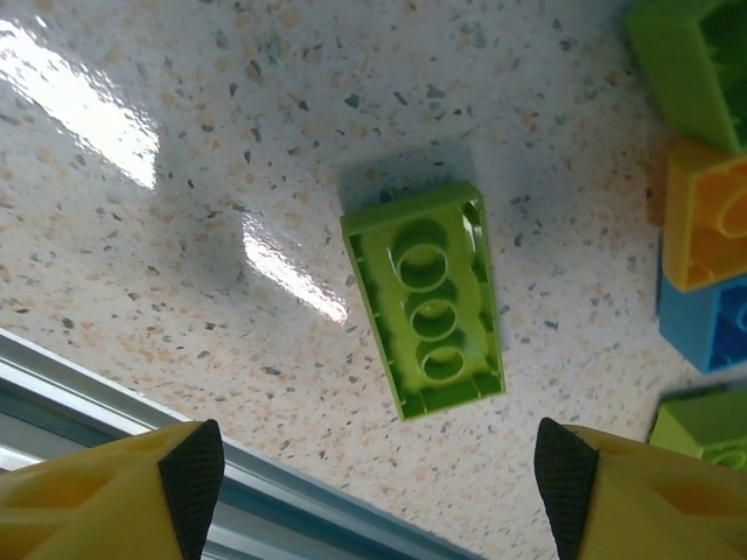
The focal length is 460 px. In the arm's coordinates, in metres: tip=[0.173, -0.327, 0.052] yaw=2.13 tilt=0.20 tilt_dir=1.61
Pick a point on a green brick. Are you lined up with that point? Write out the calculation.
Green brick: pixel (426, 298)
Going straight down, the gripper lands at: (354, 322)
Error right in the image ~ 0.017 m
Error up in the image ~ 0.014 m
Image right, in the arm's axes = (cos(yaw), sin(yaw)) = (cos(2.13), sin(2.13)) = (-0.531, 0.848)
Image up, in the arm's axes = (-sin(yaw), cos(yaw)) = (-0.848, -0.531)
Move = error right * image right + error up * image up = 0.017 * (-0.531, 0.848) + 0.014 * (-0.848, -0.531) = (-0.021, 0.007) m
New position = tip + move = (0.173, -0.327) + (-0.021, 0.007) = (0.152, -0.320) m
Length of the move = sqrt((-0.021)**2 + 0.007**2) = 0.022 m
Lined up (within 0.02 m)? 0.022 >= 0.02, so no
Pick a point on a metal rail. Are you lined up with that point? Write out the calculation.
Metal rail: pixel (70, 398)
Going straight down, the gripper lands at: (354, 322)
Error right in the image ~ -0.086 m
Error up in the image ~ -0.023 m
Image right, in the arm's axes = (cos(yaw), sin(yaw)) = (cos(2.13), sin(2.13)) = (-0.531, 0.848)
Image up, in the arm's axes = (-sin(yaw), cos(yaw)) = (-0.848, -0.531)
Move = error right * image right + error up * image up = -0.086 * (-0.531, 0.848) + (-0.023) * (-0.848, -0.531) = (0.065, -0.061) m
New position = tip + move = (0.173, -0.327) + (0.065, -0.061) = (0.238, -0.388) m
Length of the move = sqrt(0.065**2 + (-0.061)**2) = 0.089 m
Lined up (within 0.02 m)? 0.089 >= 0.02, so no
